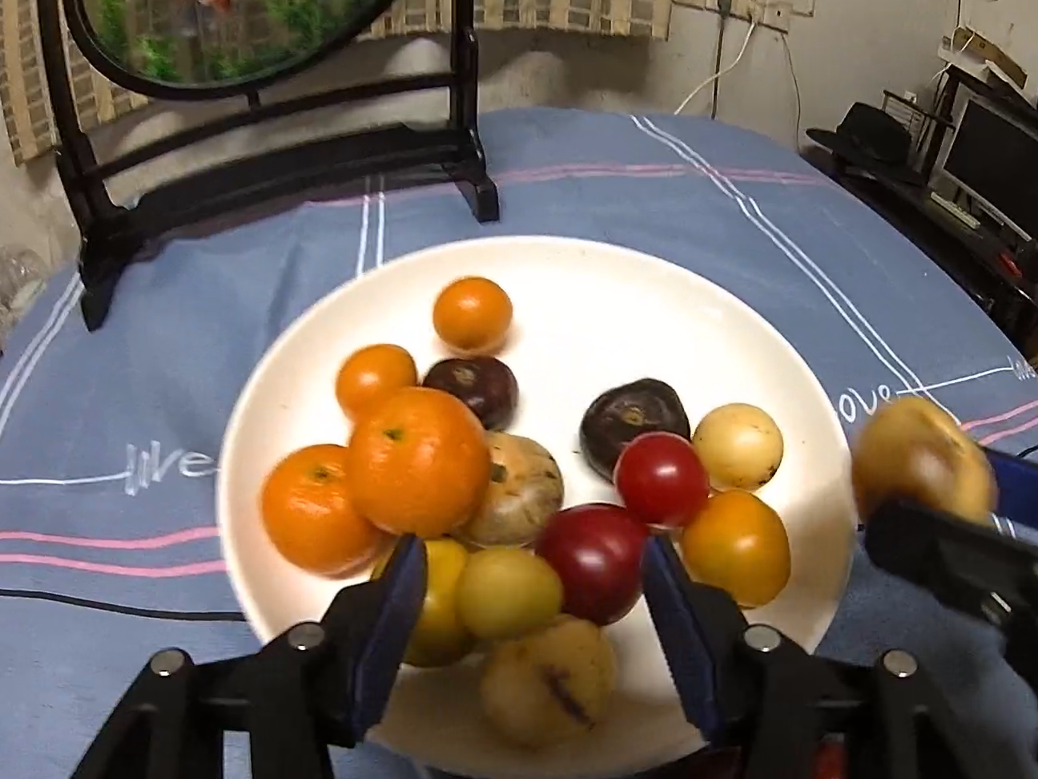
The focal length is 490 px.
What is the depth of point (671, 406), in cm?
19.2
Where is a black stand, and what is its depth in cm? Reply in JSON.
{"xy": [178, 209], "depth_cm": 30.8}
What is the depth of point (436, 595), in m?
0.130
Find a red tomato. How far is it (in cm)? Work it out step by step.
Pixel: (662, 484)
Edge pixels: (623, 501), (699, 459)
Size in the image = √((699 - 623)² + (501 - 459)²) = 87 px
Actual size ≈ 2.8 cm
Distance = focal length × actual size / size in the image = 490 × 2.8 / 87 = 15.8 cm
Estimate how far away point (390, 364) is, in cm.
19.2
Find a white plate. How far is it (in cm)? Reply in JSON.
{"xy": [601, 314], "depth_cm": 25.7}
